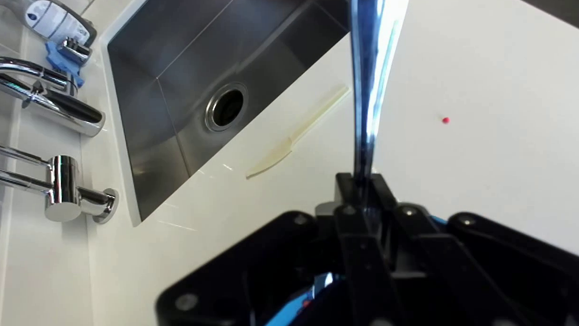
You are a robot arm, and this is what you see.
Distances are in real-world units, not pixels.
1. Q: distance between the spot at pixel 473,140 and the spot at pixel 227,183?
26 cm
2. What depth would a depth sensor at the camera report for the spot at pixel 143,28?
84 cm
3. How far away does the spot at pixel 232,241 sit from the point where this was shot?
38 cm
